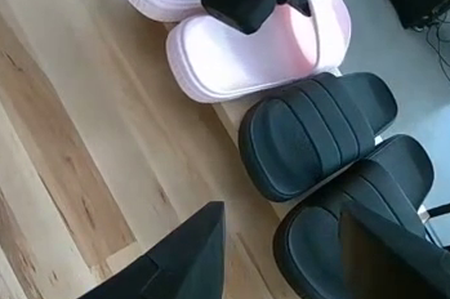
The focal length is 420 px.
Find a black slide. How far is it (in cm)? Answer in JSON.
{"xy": [310, 128], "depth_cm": 36.9}
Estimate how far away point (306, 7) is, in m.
0.430
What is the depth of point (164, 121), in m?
0.405
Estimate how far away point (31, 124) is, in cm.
33.5
